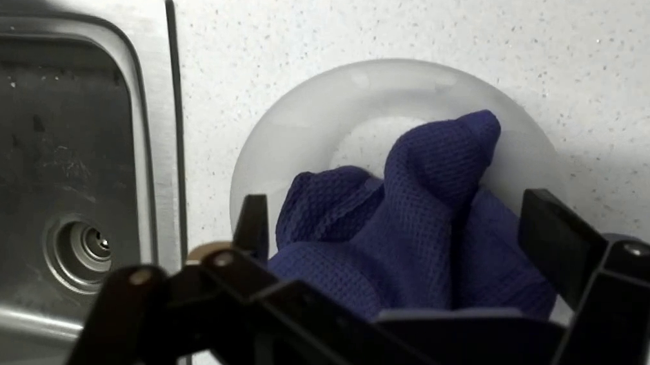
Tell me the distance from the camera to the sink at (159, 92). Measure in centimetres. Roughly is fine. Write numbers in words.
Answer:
thirty-eight centimetres
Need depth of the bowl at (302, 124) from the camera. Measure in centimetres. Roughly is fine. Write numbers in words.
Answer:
thirty-four centimetres
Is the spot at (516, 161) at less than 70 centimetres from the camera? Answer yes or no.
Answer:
yes
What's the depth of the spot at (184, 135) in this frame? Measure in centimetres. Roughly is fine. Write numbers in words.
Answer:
forty centimetres
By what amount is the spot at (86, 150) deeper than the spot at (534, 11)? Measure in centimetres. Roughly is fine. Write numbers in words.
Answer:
twenty-six centimetres
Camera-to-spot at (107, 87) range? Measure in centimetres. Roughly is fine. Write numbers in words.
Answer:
fifty-four centimetres
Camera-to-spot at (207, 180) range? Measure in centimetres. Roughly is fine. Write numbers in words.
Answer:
forty centimetres
